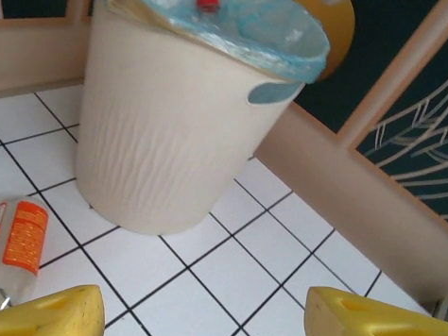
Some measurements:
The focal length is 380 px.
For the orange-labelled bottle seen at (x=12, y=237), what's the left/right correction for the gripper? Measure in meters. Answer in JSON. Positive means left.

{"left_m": 0.191}

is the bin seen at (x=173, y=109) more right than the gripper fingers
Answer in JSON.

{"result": false}

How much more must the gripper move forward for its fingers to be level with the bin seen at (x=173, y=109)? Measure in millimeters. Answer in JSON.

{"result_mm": 281}

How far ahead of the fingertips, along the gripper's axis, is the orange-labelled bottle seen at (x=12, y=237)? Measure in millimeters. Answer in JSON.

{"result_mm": 235}

